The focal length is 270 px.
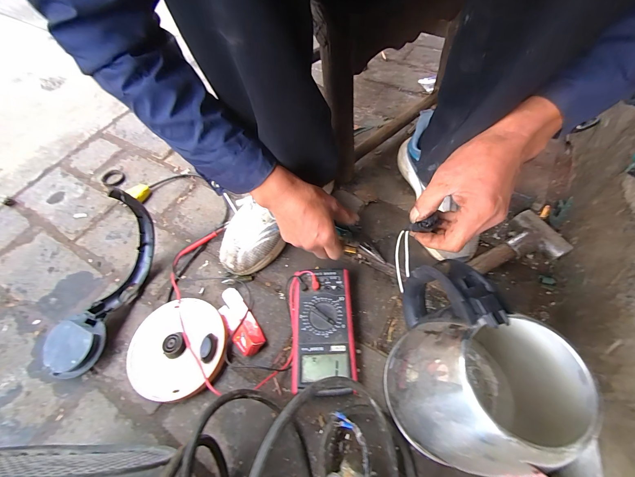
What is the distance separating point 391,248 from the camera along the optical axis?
1.633ft

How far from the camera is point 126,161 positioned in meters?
0.66

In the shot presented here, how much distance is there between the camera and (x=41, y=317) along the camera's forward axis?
494mm

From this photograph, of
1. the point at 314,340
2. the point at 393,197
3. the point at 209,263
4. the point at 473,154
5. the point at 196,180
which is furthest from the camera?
the point at 196,180

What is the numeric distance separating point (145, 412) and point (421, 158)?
561mm

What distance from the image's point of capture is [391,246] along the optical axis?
499 mm

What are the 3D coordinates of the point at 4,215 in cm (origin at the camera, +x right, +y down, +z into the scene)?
(-74.1, -5.5, 64.7)

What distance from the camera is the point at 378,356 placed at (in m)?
0.41

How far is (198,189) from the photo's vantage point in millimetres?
604

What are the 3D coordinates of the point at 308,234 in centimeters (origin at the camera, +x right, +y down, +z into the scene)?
(-1.2, -0.6, 36.8)

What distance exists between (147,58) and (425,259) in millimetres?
470

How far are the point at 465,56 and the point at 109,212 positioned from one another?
0.69 meters

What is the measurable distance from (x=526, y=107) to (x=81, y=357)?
0.65m

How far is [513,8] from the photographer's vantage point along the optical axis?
0.21 m

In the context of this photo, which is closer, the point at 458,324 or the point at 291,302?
the point at 458,324

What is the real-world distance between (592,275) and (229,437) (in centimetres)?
54.9

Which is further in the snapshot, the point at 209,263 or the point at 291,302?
the point at 209,263

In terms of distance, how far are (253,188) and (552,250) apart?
1.601ft

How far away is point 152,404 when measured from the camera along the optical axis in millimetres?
394

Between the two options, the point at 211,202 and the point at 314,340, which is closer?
the point at 314,340

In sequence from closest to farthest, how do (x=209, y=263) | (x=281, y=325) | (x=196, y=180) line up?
(x=281, y=325)
(x=209, y=263)
(x=196, y=180)

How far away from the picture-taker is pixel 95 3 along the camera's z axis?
0.21 m

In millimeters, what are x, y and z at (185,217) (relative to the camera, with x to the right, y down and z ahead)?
(-272, -44, 564)
